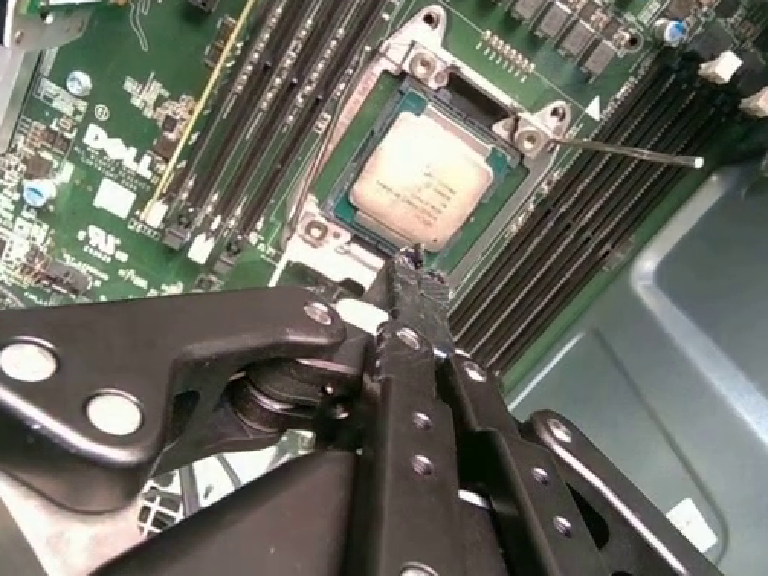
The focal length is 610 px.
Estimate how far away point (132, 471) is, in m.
0.07
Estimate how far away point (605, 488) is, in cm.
10.8
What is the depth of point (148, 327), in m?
0.09
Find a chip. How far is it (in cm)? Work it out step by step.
Position in the image: (422, 182)
Opposite edges: (387, 234), (460, 129)
Apparent size = sqrt((460 - 387)^2 + (234 - 129)^2) = 128 px
True size: about 4.6 cm
Depth = focal length * true size / apparent size = 610 * 4.6 / 128 = 21.9 cm
